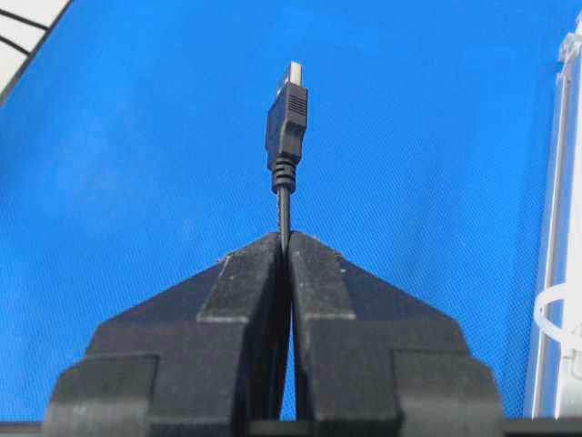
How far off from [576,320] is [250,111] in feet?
0.546

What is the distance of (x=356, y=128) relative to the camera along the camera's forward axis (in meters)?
0.278

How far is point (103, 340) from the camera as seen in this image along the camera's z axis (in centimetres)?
8.6

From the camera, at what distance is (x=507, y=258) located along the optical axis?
9.79 inches

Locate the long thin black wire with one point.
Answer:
(285, 159)

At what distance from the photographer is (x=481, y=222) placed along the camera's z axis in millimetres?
256

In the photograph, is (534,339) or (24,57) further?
(24,57)

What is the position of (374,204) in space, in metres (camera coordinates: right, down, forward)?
(0.038, -0.010, 0.259)

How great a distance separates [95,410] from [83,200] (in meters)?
0.205

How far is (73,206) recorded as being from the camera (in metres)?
0.259

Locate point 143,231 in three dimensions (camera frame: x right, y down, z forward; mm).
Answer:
(-62, 2, 253)

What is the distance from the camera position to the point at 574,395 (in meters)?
0.194

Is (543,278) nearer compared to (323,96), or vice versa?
(543,278)

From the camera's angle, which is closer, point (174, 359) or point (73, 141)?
point (174, 359)

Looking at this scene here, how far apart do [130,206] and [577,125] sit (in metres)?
0.193

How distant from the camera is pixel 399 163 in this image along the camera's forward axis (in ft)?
0.884

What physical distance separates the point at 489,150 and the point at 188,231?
0.142m

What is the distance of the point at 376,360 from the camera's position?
0.081m
